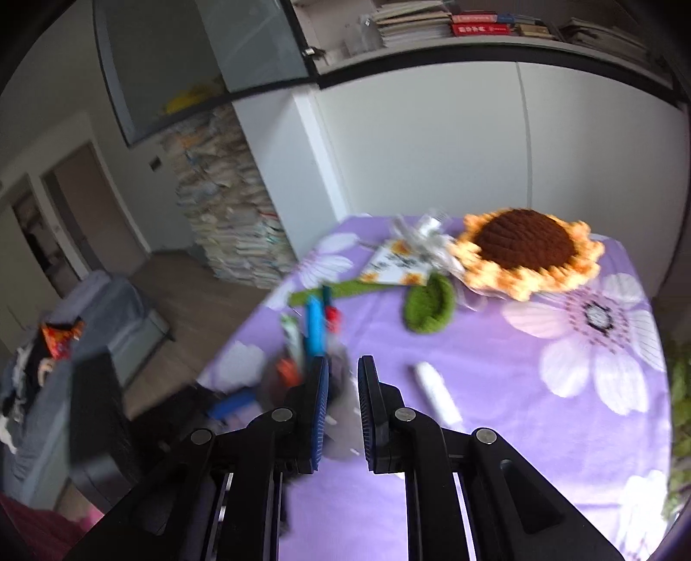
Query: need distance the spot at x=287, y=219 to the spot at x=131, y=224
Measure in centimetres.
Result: 334.6
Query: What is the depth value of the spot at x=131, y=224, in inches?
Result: 106.1
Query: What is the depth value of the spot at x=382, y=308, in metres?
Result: 0.337
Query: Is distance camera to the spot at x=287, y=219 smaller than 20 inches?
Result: No.
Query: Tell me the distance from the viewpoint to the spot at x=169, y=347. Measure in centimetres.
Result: 129.1
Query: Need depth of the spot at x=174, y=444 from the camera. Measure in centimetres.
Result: 13.2
